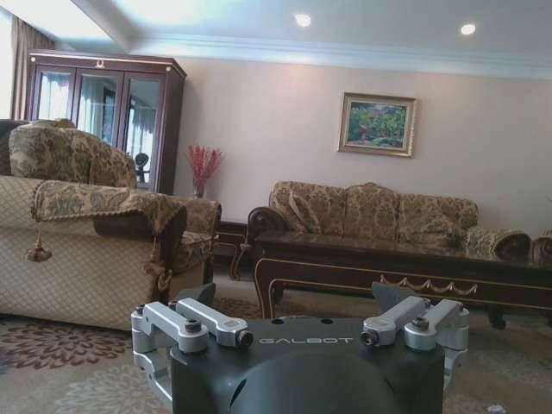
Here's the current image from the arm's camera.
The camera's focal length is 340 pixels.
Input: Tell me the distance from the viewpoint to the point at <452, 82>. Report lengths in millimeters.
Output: The depth is 3684mm.
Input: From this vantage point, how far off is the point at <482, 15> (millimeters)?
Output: About 2990mm from the camera.
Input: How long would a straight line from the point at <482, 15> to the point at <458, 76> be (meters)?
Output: Around 0.754m, point to point.
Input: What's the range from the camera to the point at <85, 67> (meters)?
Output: The camera is 3.499m from the point at <85, 67>.
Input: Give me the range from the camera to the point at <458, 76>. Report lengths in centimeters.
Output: That's 368.0cm.
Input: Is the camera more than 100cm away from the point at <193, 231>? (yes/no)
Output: Yes
